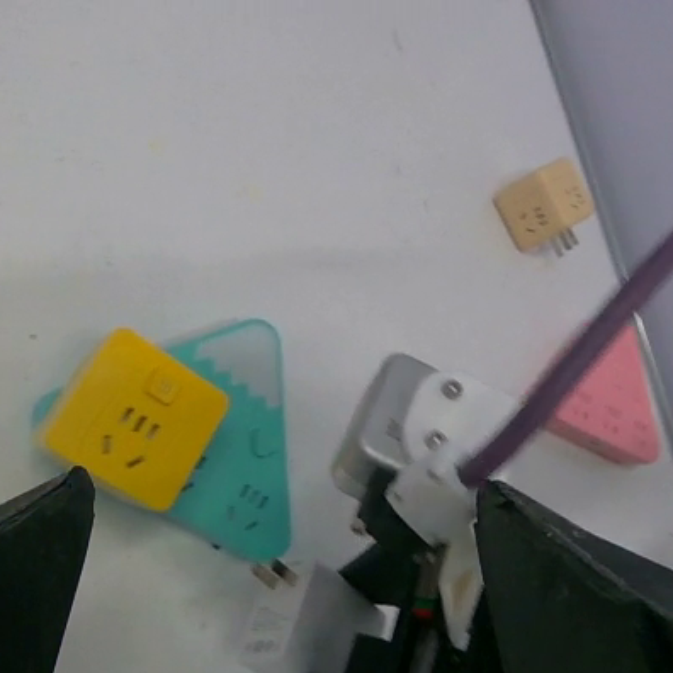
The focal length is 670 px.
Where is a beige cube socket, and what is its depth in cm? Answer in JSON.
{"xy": [539, 208], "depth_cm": 57.5}
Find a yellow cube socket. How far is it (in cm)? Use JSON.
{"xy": [135, 417], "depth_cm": 27.4}
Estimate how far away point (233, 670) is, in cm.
36.7
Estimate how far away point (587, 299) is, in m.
0.655
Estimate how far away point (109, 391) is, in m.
0.270
